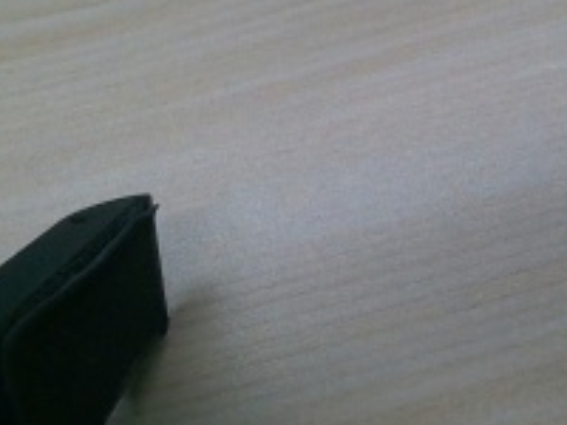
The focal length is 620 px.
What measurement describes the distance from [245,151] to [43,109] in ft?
0.136

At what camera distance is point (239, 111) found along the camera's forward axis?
121 millimetres

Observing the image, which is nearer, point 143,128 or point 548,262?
point 548,262

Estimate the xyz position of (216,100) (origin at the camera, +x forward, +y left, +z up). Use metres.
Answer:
(0.122, 0.012, 0.022)

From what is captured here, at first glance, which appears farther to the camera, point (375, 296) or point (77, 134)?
point (77, 134)

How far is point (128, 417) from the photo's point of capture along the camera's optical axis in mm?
100

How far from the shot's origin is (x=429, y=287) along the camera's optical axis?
10.1 cm

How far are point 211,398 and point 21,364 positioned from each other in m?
0.038

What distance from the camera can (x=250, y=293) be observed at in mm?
105

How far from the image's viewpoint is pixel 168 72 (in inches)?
5.00

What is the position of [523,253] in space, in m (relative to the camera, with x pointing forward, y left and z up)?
(0.100, -0.041, -0.007)

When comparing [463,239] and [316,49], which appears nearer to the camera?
[463,239]

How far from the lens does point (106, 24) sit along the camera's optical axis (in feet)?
0.442

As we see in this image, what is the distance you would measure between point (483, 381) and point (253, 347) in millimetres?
37

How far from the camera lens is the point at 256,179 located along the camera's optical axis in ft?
0.374

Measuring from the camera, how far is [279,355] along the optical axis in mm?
100

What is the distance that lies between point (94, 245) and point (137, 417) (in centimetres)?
3.3

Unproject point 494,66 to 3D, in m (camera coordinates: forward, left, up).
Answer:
(0.117, -0.042, 0.029)

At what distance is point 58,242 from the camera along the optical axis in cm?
8.2

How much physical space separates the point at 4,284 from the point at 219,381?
0.127 feet

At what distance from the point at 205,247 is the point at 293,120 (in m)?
0.029
